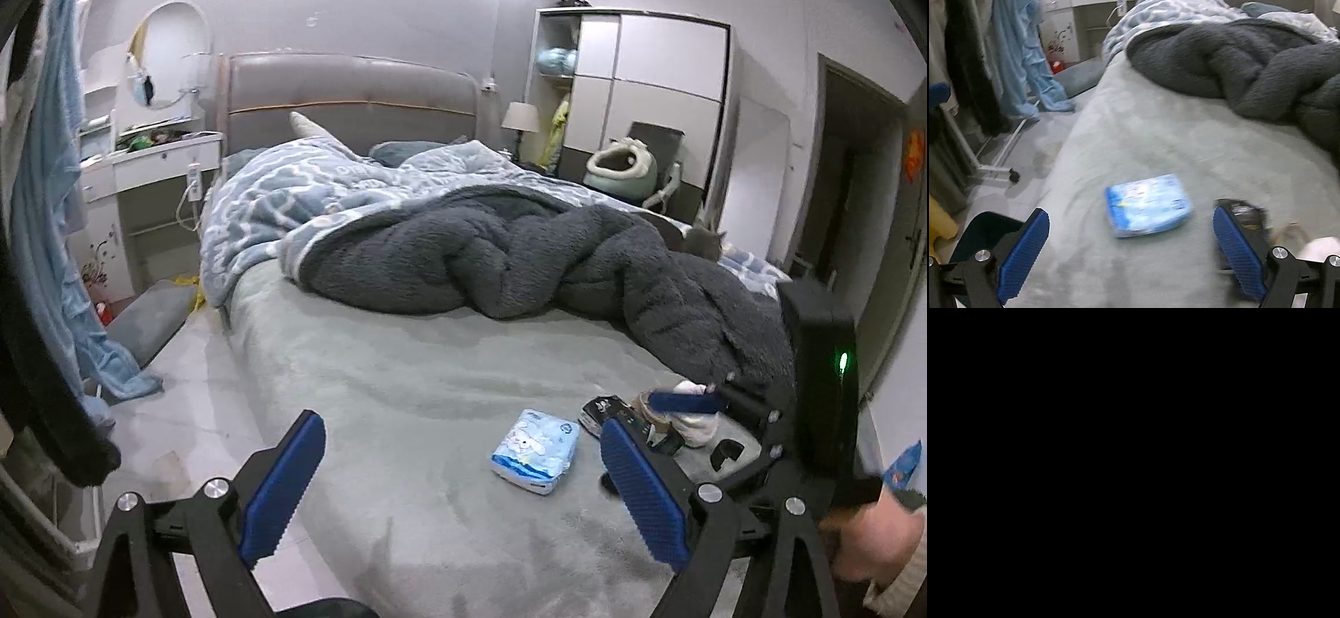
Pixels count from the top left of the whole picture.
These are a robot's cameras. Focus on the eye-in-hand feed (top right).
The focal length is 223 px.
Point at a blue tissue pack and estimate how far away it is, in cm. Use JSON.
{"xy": [1148, 205], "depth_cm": 20.5}
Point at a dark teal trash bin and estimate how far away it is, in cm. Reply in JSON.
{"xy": [986, 233], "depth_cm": 41.1}
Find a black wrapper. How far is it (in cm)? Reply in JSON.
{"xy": [1245, 212], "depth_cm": 18.7}
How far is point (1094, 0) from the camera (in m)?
1.29
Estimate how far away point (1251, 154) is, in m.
0.27
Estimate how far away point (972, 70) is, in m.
0.48
